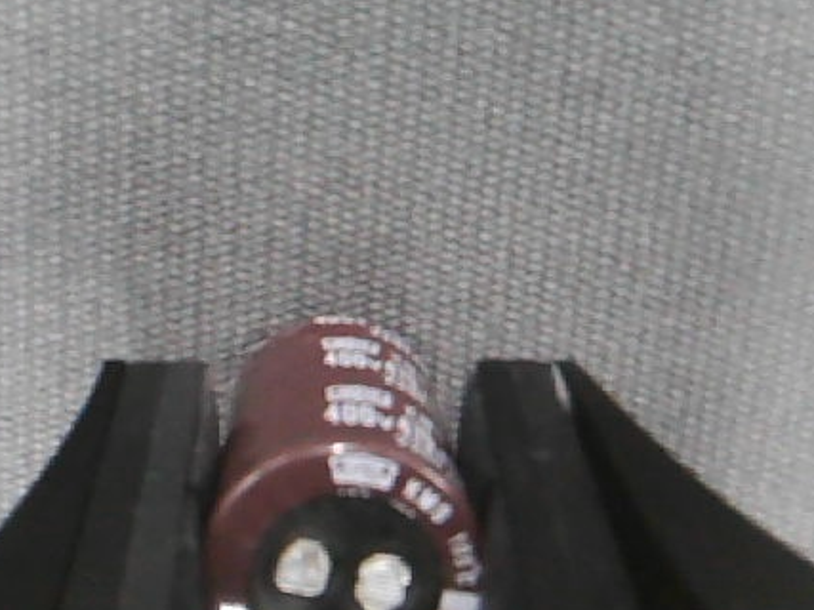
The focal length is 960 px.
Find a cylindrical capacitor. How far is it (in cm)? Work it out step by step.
Location: (342, 527)
Edges: (218, 490), (462, 490)
Apparent size = 462 − 218 = 244 px
True size ≈ 2.4 cm
Depth = focal length × true size / apparent size = 960 × 2.4 / 244 = 9.4 cm
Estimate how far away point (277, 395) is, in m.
0.11
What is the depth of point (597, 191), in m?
0.12
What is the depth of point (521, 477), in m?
0.10
